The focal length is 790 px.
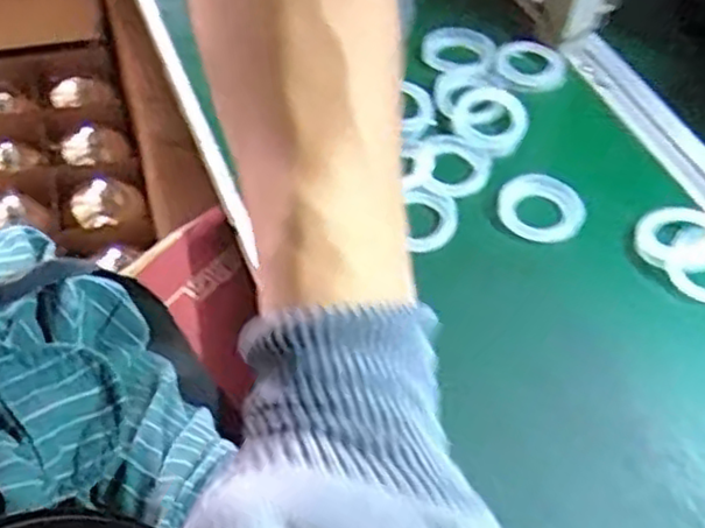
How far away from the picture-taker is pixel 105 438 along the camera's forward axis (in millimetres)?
367

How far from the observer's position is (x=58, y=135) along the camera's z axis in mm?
960

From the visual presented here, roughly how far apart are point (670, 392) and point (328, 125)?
0.380 meters

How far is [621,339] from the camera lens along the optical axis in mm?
537

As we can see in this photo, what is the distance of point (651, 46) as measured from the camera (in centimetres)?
86.1

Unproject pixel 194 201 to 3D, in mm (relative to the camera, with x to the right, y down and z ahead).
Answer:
(-182, -72, 900)

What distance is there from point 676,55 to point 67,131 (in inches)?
28.48

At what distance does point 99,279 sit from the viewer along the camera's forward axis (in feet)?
1.372

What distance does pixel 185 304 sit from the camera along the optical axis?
586 mm

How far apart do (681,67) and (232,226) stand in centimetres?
52.9

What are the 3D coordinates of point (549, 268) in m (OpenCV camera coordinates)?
(0.140, 0.003, 0.574)

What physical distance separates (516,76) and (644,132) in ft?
0.380

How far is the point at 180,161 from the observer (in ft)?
3.067

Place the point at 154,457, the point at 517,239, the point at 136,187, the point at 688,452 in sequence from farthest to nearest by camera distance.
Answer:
the point at 136,187 > the point at 517,239 > the point at 688,452 > the point at 154,457

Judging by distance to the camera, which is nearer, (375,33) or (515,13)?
(375,33)

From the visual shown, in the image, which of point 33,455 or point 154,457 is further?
point 154,457

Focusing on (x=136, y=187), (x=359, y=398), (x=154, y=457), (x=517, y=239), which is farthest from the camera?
(x=136, y=187)

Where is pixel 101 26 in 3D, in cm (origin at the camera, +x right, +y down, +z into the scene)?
(-35.1, -33.3, 109.9)

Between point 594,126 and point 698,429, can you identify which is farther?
point 594,126

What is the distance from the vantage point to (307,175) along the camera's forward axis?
0.714ft

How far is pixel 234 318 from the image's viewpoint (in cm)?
60.1

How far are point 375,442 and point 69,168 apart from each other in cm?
85.0

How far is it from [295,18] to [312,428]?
11.7 centimetres
